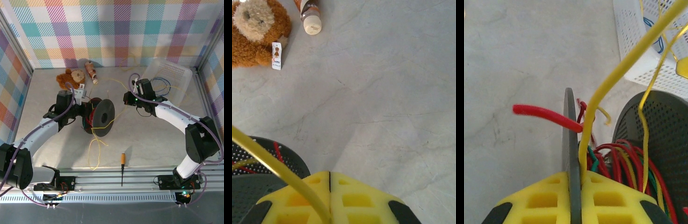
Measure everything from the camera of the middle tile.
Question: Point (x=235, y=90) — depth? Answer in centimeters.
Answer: Approximately 44.9 cm

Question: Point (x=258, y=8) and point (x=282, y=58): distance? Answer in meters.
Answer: Approximately 0.100 m

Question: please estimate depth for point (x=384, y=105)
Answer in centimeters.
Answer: Approximately 24.8 cm

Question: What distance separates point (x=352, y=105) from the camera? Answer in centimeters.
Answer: Approximately 27.2 cm

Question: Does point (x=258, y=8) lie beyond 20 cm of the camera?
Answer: Yep

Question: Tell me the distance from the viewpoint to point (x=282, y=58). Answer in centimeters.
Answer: Approximately 38.3 cm

